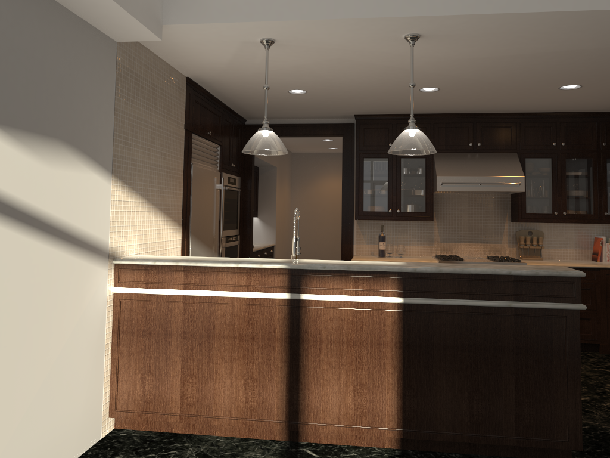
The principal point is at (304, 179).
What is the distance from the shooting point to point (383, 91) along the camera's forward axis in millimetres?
5089

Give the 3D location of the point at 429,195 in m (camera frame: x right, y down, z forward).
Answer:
(1.44, 0.19, 6.10)

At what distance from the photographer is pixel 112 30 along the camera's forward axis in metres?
3.18

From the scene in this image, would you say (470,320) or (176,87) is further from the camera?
(176,87)

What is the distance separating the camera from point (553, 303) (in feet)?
9.89

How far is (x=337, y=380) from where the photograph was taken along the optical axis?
316 cm

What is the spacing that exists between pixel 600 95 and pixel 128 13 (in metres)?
4.43

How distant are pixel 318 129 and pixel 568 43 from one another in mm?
3433

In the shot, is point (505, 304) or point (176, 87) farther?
point (176, 87)

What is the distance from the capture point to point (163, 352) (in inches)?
130

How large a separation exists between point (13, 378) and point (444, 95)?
428 cm

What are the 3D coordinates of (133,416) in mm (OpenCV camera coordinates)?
(-1078, 1487, 3300)

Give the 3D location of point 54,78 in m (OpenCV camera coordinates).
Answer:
(-1.31, -0.53, 2.75)

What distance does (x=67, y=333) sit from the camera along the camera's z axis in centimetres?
287

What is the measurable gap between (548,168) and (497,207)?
2.41 ft

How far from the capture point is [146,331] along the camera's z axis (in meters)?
3.33

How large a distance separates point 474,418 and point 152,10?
3084 mm

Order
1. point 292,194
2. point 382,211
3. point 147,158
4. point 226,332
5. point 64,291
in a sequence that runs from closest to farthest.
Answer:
point 64,291, point 226,332, point 147,158, point 382,211, point 292,194

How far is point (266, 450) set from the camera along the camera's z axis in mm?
3108

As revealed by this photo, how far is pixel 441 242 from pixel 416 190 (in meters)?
0.75

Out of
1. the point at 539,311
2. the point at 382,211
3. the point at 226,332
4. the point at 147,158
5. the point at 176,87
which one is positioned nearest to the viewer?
the point at 539,311

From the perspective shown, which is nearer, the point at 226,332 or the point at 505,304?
the point at 505,304

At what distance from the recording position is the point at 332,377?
3165mm
